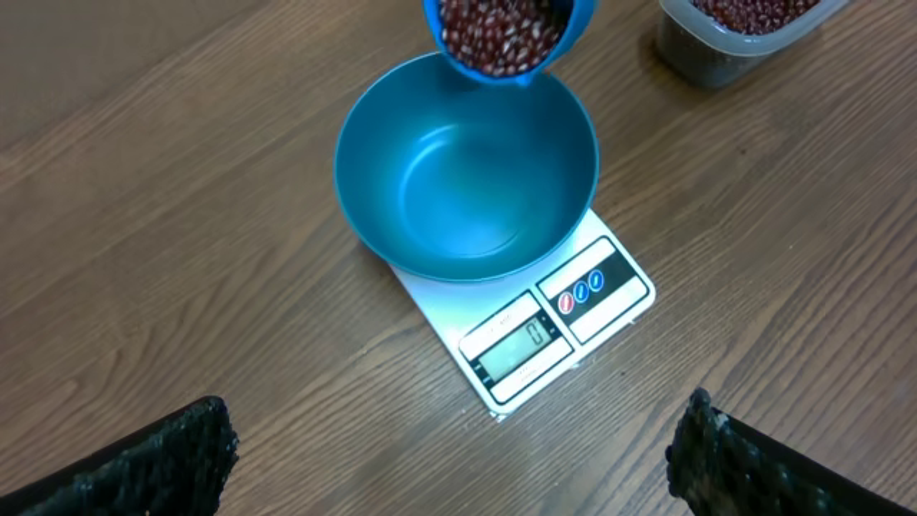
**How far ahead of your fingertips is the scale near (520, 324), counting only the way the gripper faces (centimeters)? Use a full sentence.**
Along the tool axis, the scale near (520, 324) sits beyond the tool tip by 21.4 cm.

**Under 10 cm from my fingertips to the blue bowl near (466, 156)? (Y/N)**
N.

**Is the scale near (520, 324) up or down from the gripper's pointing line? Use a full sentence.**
To aim directly at the scale near (520, 324), the end effector must shift, in its own frame, down.

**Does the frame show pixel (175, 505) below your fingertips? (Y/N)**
Y.

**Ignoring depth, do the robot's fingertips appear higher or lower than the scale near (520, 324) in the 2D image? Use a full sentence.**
The robot's fingertips are lower in the 2D image.

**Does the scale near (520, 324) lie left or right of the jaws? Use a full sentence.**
Relative to the gripper, the scale near (520, 324) is on the right.

